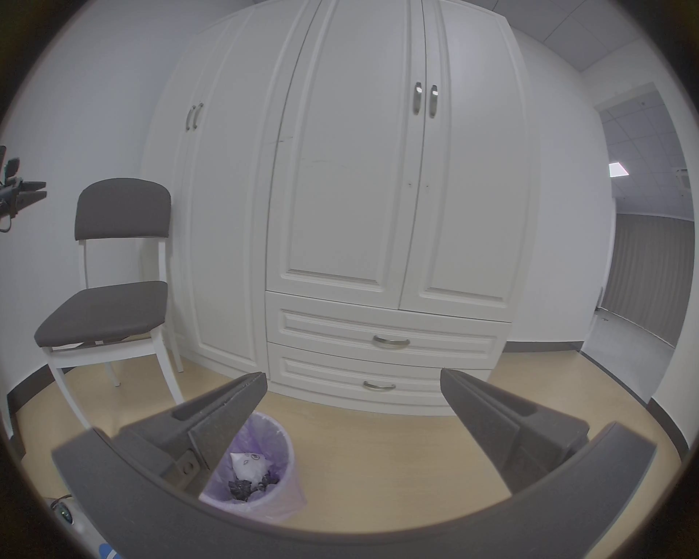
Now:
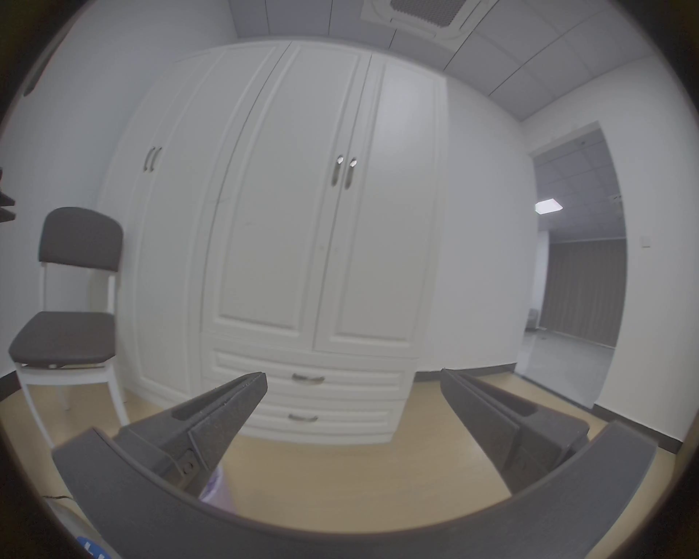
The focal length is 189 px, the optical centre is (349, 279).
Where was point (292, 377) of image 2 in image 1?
[372, 339]
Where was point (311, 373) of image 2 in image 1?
[394, 336]
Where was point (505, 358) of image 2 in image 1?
[573, 335]
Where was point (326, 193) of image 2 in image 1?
[409, 123]
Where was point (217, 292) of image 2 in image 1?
[285, 244]
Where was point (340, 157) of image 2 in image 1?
[418, 84]
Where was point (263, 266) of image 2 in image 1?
[340, 209]
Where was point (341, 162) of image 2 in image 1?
[420, 89]
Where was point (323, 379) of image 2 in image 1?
[408, 342]
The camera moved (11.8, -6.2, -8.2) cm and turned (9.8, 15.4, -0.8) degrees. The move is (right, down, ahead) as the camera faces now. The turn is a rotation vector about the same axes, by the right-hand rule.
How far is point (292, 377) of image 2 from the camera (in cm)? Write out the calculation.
Match in image 1: (372, 339)
Lens distortion: too large to triangulate
Depth ≈ 59.2 cm
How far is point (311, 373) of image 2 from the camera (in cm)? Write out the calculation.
Match in image 1: (394, 336)
Lens distortion: too large to triangulate
Depth ≈ 60.0 cm
